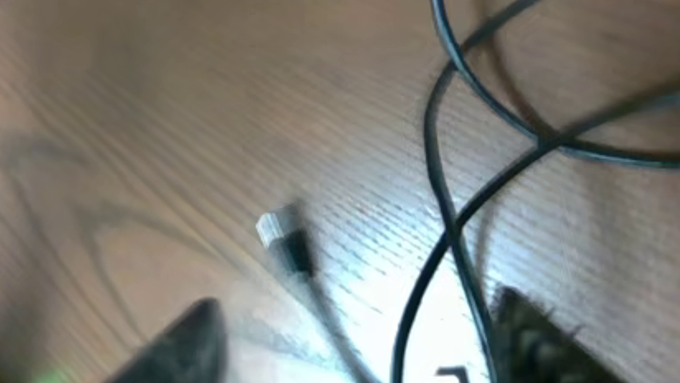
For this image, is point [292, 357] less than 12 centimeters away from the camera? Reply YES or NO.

NO

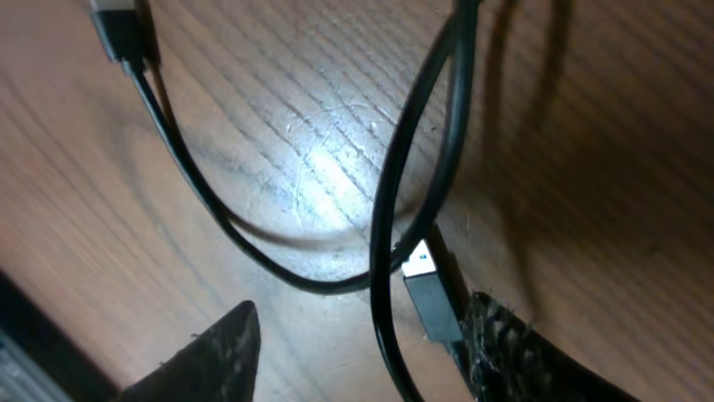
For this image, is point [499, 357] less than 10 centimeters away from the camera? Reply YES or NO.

YES

